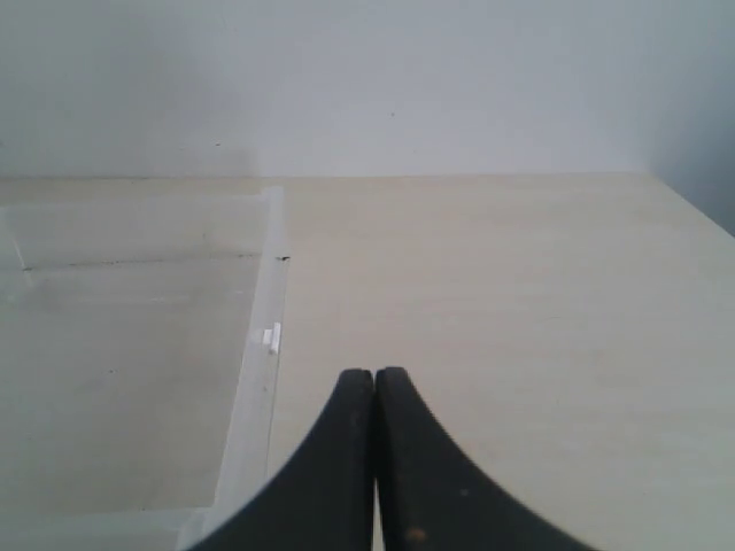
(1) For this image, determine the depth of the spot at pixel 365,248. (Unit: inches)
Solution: 21.3 inches
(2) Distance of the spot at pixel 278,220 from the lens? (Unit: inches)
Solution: 19.8 inches
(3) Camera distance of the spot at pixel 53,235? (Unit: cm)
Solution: 48.8 centimeters
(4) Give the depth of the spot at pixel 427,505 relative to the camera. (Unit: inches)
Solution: 2.7 inches
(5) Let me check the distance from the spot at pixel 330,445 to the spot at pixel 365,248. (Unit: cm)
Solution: 45.7 centimeters
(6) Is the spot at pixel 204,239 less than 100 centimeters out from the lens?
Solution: yes
